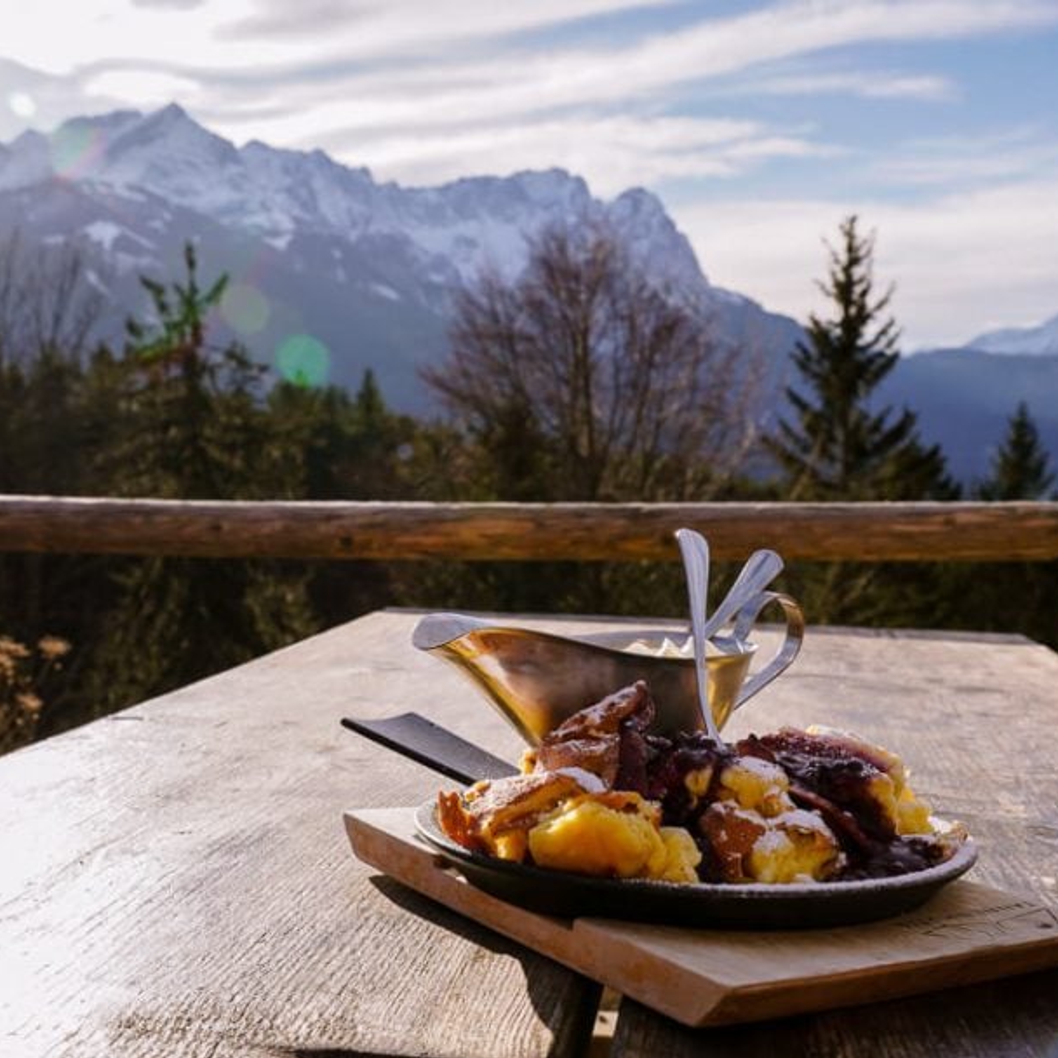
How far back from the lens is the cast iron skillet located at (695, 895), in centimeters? 86.2 centimeters
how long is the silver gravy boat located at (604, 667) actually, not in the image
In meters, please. 0.197 meters
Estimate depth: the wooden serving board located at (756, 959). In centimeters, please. 84.0 centimeters
